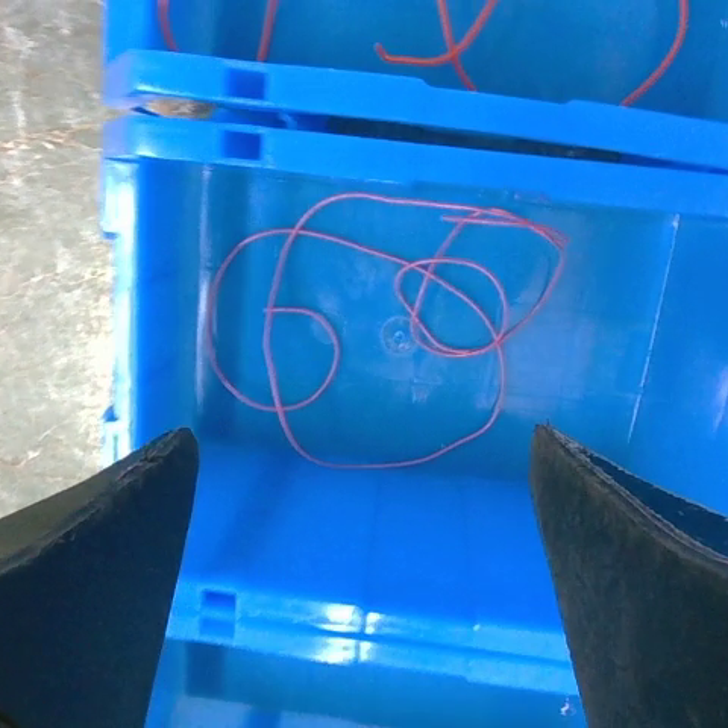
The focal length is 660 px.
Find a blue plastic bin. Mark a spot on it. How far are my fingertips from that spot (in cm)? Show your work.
Where the fingertips would meet: pixel (360, 441), depth: about 14.9 cm
Blue plastic bin: pixel (684, 352), depth: about 25.6 cm
Ahead = object depth - fingertip depth = 25.6 - 14.9 = 10.7 cm
Right of the fingertips: about 12.6 cm
Down from the fingertips: about -2.2 cm
Straight-line distance = sqrt(ahead^2 + right^2 + down^2) = sqrt(10.7^2 + 12.6^2 + (-2.2)^2) = 16.7 cm
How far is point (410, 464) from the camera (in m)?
0.310
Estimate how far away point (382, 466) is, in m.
0.309
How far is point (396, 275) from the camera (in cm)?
28.9
